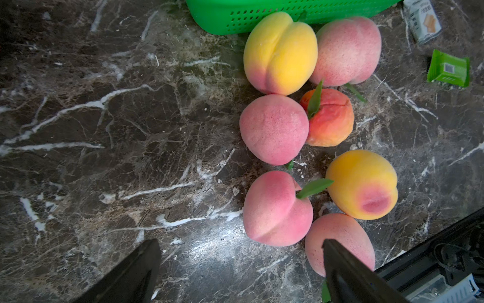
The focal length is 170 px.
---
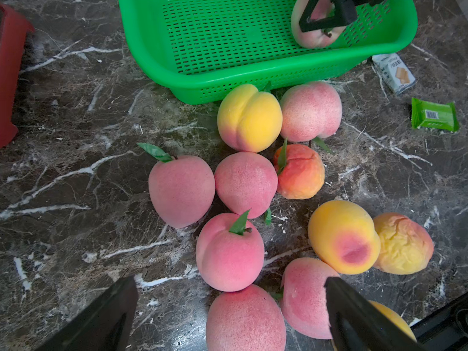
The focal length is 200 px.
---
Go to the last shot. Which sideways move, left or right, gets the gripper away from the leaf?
Right
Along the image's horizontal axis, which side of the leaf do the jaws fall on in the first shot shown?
Left
